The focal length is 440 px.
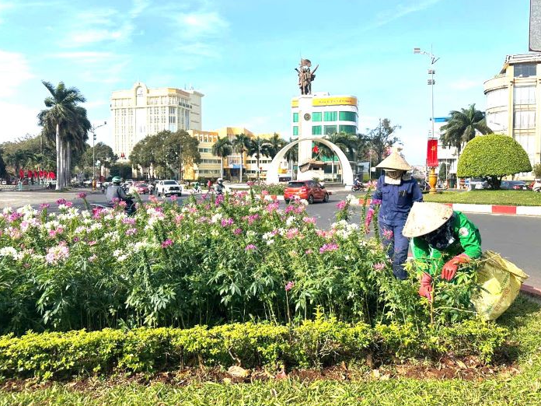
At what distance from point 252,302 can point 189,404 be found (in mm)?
1071

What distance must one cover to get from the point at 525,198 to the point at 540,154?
38.6 meters

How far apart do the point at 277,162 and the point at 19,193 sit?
23.3 m

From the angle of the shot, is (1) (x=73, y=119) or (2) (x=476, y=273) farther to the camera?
(1) (x=73, y=119)

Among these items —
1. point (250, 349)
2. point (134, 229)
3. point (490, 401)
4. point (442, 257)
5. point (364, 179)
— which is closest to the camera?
point (490, 401)

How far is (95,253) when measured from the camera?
3.49 meters

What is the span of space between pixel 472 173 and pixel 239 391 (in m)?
20.2

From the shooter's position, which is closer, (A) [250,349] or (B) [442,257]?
(A) [250,349]

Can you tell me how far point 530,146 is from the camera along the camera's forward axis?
50484 millimetres

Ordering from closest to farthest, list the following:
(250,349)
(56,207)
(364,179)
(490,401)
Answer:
(490,401) < (250,349) < (56,207) < (364,179)

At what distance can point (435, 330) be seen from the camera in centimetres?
297

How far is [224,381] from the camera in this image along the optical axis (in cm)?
268

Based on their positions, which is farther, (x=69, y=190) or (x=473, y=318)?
(x=69, y=190)

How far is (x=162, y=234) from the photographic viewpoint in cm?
370

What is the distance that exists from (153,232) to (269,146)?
69.0m

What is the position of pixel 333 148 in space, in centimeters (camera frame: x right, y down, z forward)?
(597, -515, 4209)

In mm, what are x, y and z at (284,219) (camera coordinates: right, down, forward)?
(179, 207, 5483)

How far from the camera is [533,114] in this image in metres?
50.2

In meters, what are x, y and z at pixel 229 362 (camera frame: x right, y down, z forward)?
(-0.26, 1.02, 2.84)

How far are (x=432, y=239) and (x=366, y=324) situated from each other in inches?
38.3

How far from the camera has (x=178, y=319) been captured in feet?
10.5

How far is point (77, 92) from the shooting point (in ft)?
152

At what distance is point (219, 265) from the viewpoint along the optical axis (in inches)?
126
